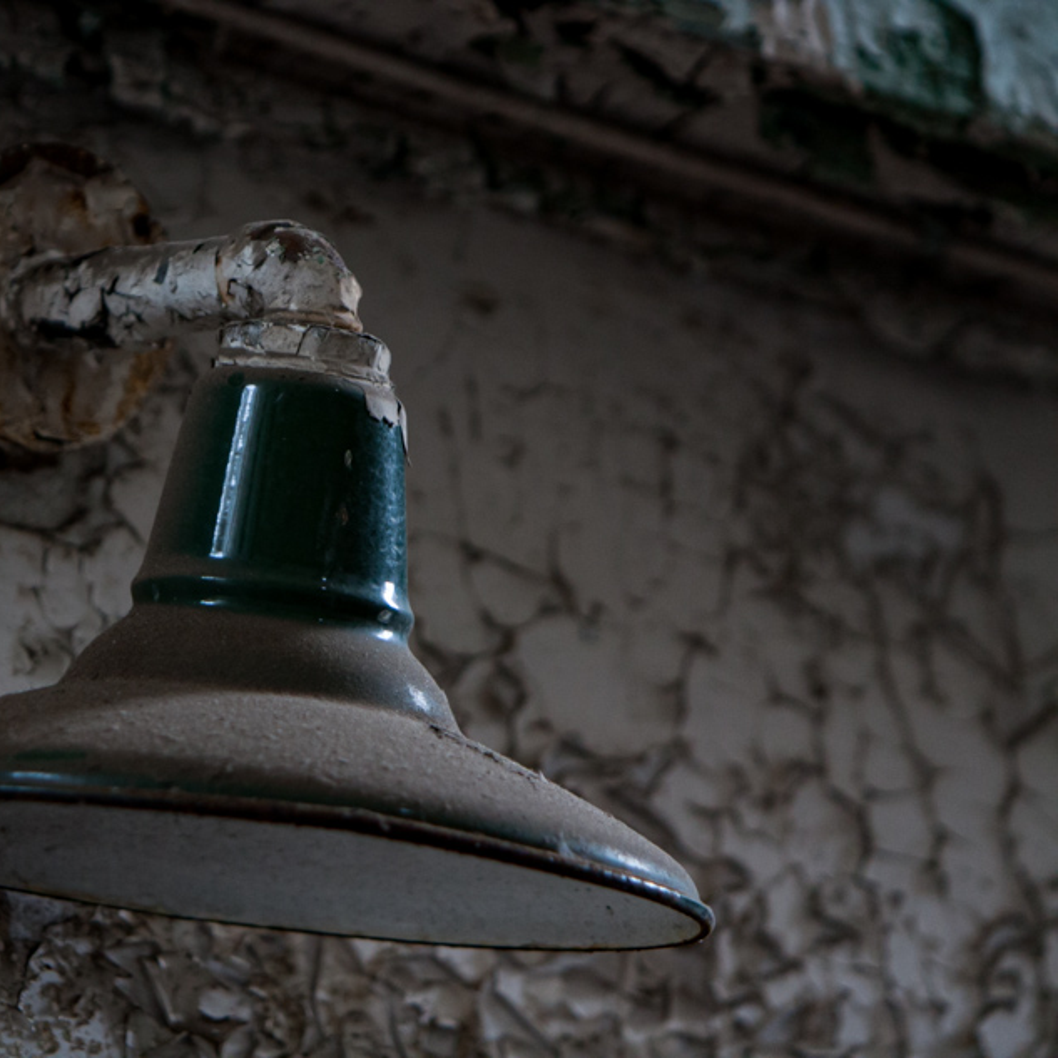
Let me know the depth of the curved gooseneck arm. Answer in cm. Leave out the unit.
Answer: 80.2
How far off is the wall-mounted lamp at 223,617 from whoever took this picture, in cm? Leave out the unit.
Answer: 68.4
Estimate the camera's range to point 246,624. Answer in cm. Leave out the unit.
Answer: 67.9
Tell me how far into the scene point 231,81 sits, measured from the camera. Answer in cm. Leave out the unit.
Answer: 101.4
From where this photo was taken, how far away is point 540,179, in cm? Leave out the unit.
Answer: 109.8
